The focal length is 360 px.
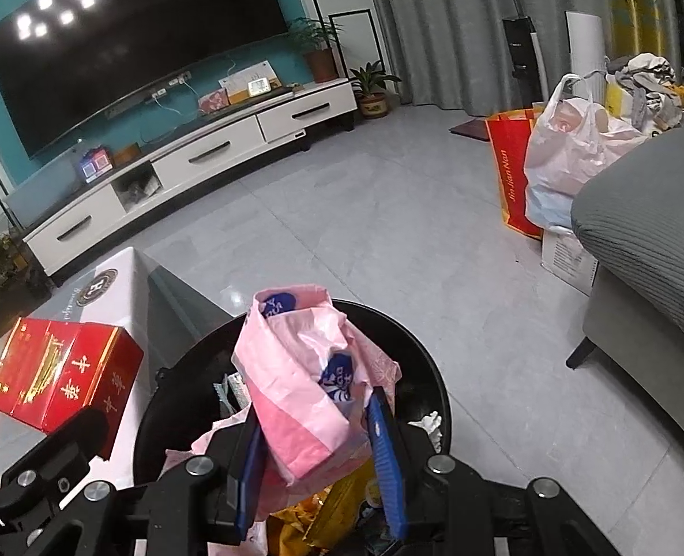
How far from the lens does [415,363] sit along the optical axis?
23.2cm

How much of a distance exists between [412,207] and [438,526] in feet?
3.998

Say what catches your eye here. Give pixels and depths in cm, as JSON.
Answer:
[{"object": "white plastic bag", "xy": [571, 159], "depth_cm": 58.5}, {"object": "bin", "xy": [421, 355], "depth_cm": 22.4}, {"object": "red bag", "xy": [513, 176], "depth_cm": 88.4}, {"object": "crumpled pink plastic bag", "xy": [308, 381], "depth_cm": 9.7}, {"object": "TV cabinet", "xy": [190, 170], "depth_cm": 168.1}, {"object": "carton", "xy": [63, 375], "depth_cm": 11.5}]

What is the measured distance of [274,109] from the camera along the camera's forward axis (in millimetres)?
1750

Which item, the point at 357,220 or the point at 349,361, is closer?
the point at 349,361

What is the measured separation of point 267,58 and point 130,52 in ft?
2.667

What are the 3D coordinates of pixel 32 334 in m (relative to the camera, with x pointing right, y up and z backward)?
(-0.160, -0.025, -0.130)

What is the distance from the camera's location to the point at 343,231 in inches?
46.77

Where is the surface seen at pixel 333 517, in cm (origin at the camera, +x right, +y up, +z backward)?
(-0.3, -12.5, -15.7)

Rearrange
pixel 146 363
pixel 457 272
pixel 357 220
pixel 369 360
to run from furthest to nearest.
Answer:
pixel 357 220
pixel 457 272
pixel 146 363
pixel 369 360

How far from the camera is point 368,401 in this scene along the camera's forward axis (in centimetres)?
10.7

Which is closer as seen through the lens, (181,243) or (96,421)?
(96,421)

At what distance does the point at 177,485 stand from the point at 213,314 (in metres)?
0.606

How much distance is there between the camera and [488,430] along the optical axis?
0.569 m

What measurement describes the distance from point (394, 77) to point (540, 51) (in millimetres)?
1143

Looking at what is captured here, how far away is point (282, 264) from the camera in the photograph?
1124 mm

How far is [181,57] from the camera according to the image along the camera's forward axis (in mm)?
1548

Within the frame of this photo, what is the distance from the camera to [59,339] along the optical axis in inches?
5.00
